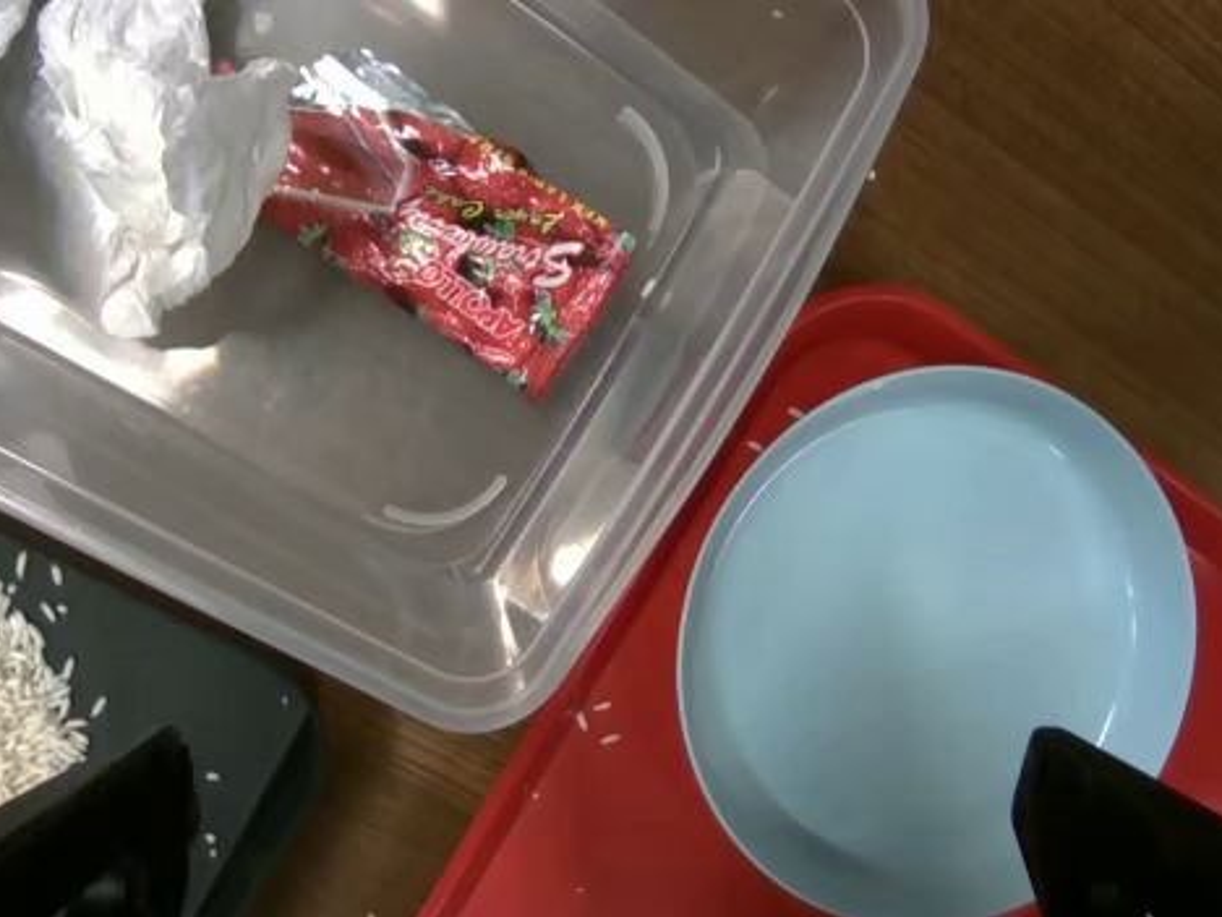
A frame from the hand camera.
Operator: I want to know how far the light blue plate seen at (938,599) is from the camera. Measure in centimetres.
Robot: 29.4 centimetres.
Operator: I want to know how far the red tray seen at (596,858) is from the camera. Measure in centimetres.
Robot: 27.7 centimetres.
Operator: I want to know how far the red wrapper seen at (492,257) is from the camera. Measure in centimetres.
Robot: 23.6 centimetres.
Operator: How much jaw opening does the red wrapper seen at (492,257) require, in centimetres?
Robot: 5.2 centimetres.
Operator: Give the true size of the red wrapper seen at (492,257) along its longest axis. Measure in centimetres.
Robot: 9.6 centimetres.
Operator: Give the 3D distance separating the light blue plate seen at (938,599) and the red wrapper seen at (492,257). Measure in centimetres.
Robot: 18.9 centimetres.
